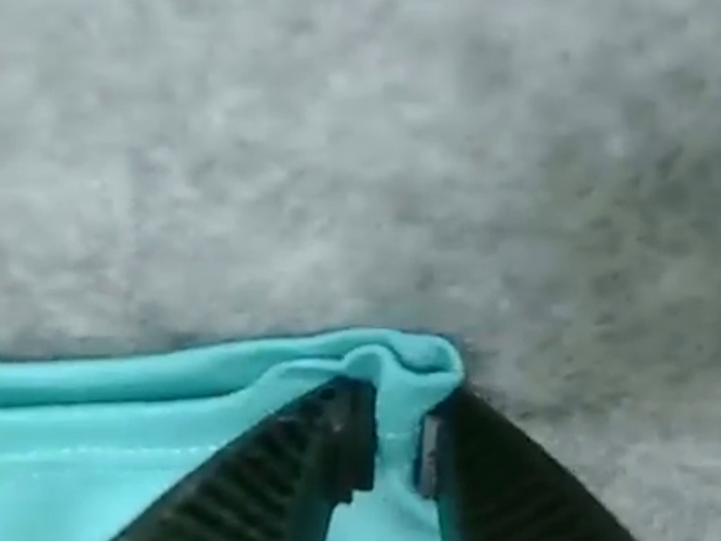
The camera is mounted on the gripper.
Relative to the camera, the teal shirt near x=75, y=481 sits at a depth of 0.142 meters.
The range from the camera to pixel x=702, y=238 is 0.127 meters.
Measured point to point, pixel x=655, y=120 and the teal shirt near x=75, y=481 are 0.111 meters apart.
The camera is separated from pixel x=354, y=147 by 0.120 meters.
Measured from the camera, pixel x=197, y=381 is 0.136 meters away.
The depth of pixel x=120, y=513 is 0.141 meters.
